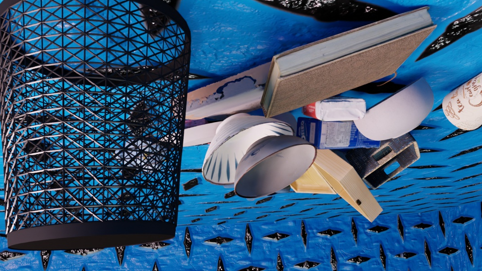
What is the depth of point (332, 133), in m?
0.781
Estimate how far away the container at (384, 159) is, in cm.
98.2
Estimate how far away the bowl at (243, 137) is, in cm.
73.7
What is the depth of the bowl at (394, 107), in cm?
70.0
